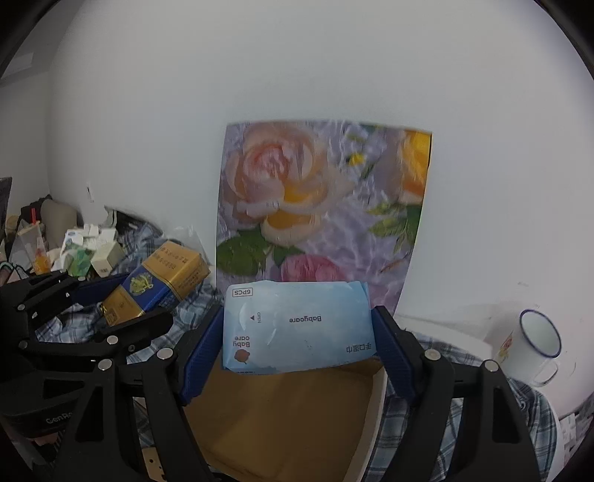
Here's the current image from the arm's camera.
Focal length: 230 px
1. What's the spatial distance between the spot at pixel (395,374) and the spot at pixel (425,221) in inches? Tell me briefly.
It's about 10.3 inches.
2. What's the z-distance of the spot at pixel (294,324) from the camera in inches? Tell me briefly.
The camera is 4.0 inches from the spot at pixel (294,324).
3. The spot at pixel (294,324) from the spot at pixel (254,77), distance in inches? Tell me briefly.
Best guess: 13.8 inches.
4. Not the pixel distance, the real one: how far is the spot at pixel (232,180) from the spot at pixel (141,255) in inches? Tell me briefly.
About 8.9 inches apart.
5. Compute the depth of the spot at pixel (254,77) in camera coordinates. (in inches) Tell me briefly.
Roughly 10.8 inches from the viewpoint.
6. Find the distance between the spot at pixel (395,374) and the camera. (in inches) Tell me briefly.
Roughly 3.0 inches from the viewpoint.
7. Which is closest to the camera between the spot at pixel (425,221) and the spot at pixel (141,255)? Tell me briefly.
I'd say the spot at pixel (425,221).
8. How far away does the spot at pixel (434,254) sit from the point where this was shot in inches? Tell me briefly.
Looks like 11.6 inches.
